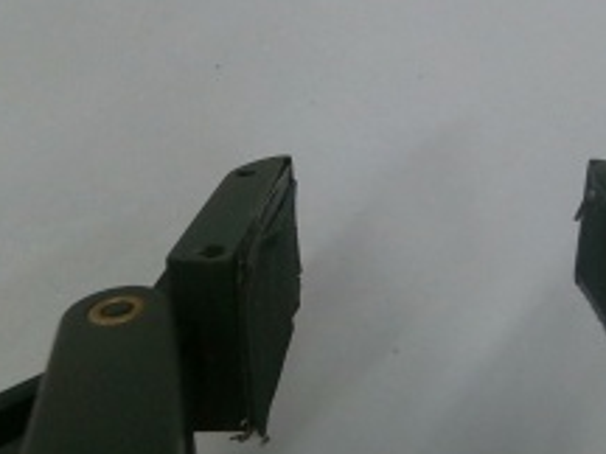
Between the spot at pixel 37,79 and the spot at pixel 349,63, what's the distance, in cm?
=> 7 centimeters.
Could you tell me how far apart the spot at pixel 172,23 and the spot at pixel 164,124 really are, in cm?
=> 3 centimeters.
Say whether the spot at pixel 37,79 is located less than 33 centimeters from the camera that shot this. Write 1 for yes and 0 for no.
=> 1
